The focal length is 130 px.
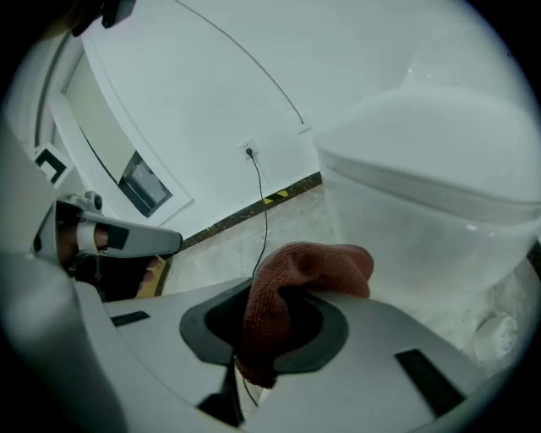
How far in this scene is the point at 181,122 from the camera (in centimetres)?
56.0

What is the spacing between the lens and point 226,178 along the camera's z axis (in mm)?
778

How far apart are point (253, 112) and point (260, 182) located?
0.409 metres

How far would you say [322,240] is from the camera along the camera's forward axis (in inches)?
20.82

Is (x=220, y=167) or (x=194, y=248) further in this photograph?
(x=194, y=248)

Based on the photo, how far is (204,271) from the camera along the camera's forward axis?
2.454 ft

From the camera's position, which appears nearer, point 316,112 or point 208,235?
point 316,112

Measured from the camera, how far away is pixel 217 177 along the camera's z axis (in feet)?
2.517

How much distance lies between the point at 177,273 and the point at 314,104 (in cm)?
154.7

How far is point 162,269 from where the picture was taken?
920 mm

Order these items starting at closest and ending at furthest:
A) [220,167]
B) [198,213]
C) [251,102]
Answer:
[251,102]
[220,167]
[198,213]

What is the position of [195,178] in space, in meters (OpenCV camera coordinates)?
(-0.489, -0.244, 0.760)

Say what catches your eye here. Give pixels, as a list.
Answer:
- cloth [292, 284]

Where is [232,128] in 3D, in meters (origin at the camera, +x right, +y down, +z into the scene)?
(-0.205, -0.484, 0.618)

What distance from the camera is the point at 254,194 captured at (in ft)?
2.774

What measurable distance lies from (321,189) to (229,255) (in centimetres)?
71.4

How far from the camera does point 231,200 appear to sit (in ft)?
2.811

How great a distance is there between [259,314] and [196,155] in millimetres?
875
